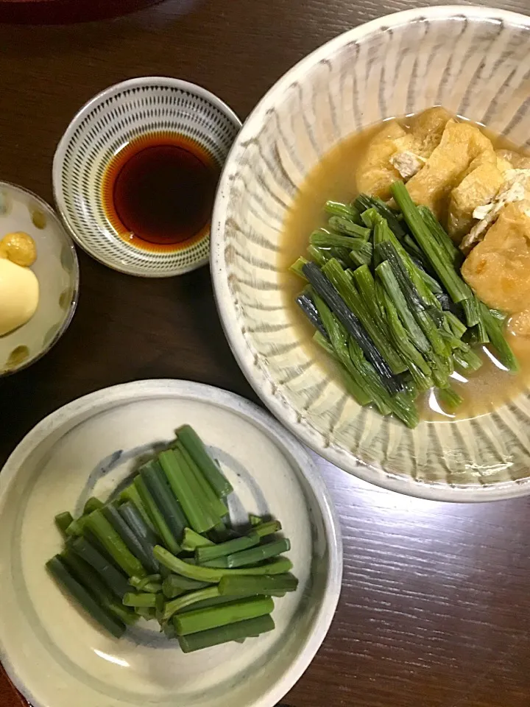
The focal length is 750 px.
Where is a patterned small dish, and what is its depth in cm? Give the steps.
Location: (115, 135)
Opposite edges: (96, 258), (171, 78)
Span in pixels = sqrt((171 - 96)^2 + (258 - 78)^2) = 195 px
Actual span: about 9.6 cm
Distance = focal length * actual span / span in pixels = 750 * 9.6 / 195 = 36.9 cm
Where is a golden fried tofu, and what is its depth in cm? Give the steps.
Location: (447, 165)
Opposite edges: (421, 203), (475, 126)
Span in pixels = sqrt((475 - 421)^2 + (203 - 126)^2) = 94 px
Actual span: about 4.4 cm
Distance = focal length * actual span / span in pixels = 750 * 4.4 / 94 = 35.1 cm
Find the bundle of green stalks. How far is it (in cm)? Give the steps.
Location: (174, 555)
Opposite edges: (57, 526), (296, 582)
Span in pixels = sqrt((296 - 57)^2 + (582 - 526)^2) = 245 px
Actual span: about 12.0 cm
Distance = focal length * actual span / span in pixels = 750 * 12.0 / 245 = 36.7 cm
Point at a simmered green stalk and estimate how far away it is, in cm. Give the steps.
Location: (213, 571)
Opposite edges: (155, 557), (289, 570)
Span in pixels = sqrt((289 - 155)^2 + (570 - 557)^2) = 135 px
Actual span: about 6.4 cm
Distance = focal length * actual span / span in pixels = 750 * 6.4 / 135 = 35.6 cm
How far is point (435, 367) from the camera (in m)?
0.350
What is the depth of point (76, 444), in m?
0.384
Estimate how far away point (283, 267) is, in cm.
36.3
